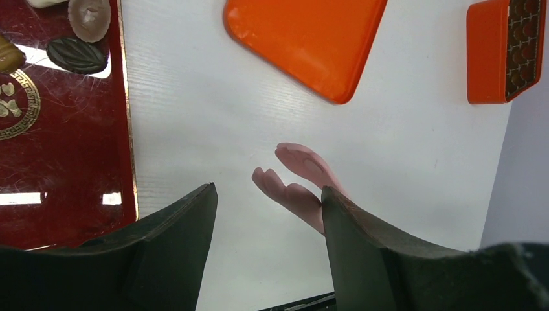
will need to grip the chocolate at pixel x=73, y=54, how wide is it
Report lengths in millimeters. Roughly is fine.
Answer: ~23 mm
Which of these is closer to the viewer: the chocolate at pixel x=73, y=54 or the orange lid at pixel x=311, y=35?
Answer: The chocolate
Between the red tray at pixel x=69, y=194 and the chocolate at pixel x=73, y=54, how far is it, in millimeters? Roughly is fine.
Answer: ~105 mm
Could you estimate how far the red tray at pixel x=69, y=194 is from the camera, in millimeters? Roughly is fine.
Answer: ~217 mm
